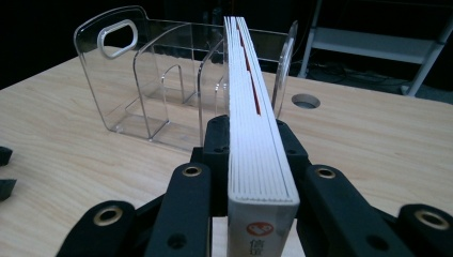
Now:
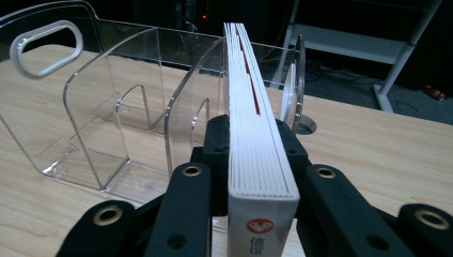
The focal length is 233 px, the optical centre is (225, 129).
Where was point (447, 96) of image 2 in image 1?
out of view
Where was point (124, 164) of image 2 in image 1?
[164, 124]
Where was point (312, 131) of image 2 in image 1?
[315, 106]
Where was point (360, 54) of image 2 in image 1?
[385, 54]
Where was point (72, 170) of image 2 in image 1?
[128, 128]
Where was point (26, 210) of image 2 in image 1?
[100, 150]
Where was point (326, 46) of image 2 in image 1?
[349, 48]
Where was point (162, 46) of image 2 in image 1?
[194, 37]
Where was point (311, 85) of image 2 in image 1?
hidden
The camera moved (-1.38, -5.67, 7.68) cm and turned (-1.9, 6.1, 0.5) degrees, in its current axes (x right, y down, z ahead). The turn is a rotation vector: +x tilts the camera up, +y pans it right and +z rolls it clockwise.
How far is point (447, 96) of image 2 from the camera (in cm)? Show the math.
In image 1: out of view, so can't triangulate
Depth ≈ 170.5 cm
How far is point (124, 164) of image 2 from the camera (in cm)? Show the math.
In image 1: (164, 124)
Lens distortion: small
With the camera's turn undone = (164, 124) rotated by (1.9, -6.1, -0.5) degrees = (136, 117)
Shift in y = 117 − 164 = -47 px
Pixels from centre = 117 − 129 = -12 px
Depth = (focal length × move down − pixels from centre × move ahead) / shift = (233 × (-5.67) − (-12) × 7.68) / (-47) = (-1321.11 − (-92.16)) / (-47) = -1228.95 / (-47) = 26.1 cm
